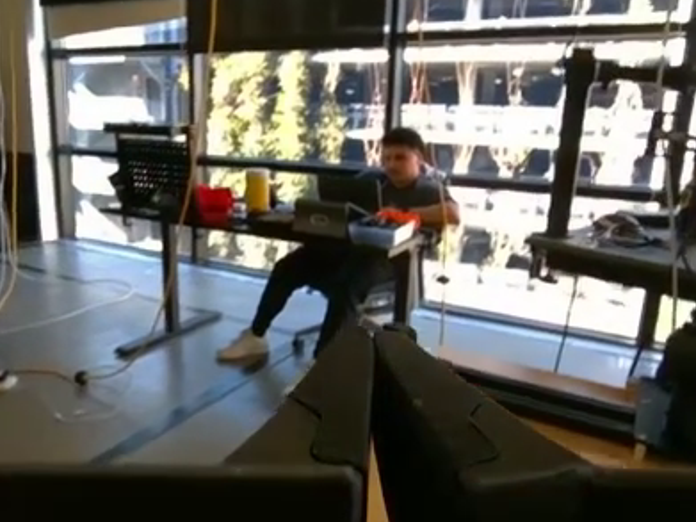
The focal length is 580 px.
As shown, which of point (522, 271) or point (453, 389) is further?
point (522, 271)

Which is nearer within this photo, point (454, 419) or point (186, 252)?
point (454, 419)

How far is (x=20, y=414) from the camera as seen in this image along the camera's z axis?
7.177 feet

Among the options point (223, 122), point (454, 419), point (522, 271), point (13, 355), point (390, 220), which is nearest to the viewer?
point (454, 419)

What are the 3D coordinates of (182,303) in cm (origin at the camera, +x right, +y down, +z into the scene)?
(-102.3, 26.3, 350.5)

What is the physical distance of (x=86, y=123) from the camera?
452.6 cm

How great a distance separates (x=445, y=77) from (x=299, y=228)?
1736 mm

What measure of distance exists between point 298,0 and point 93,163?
2128mm

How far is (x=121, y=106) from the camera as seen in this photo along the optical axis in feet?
14.31

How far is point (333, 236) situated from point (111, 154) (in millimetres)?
3038

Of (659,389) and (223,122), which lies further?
(223,122)

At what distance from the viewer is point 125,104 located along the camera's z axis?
434.3 cm

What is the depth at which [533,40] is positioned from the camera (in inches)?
126.57

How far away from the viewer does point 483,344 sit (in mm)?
3210

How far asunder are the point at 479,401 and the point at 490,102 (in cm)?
350.4

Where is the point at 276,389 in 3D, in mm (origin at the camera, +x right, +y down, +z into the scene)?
(-320, 569, 2556)

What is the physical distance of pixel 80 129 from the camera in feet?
14.96

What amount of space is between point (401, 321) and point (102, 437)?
4.270 ft

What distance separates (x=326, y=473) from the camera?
38 mm

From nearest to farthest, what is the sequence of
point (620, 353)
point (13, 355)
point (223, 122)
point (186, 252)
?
point (13, 355)
point (620, 353)
point (223, 122)
point (186, 252)

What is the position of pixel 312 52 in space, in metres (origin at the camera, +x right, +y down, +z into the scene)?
(-0.234, -1.346, 3.698)

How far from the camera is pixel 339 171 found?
3.65m

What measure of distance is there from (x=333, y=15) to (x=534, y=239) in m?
2.80
